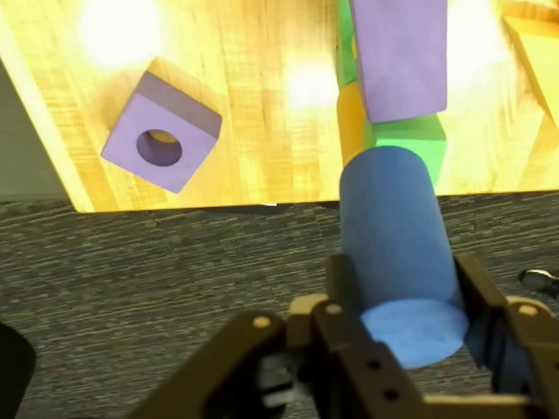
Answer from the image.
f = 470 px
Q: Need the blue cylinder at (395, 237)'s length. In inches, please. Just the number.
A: 3.4
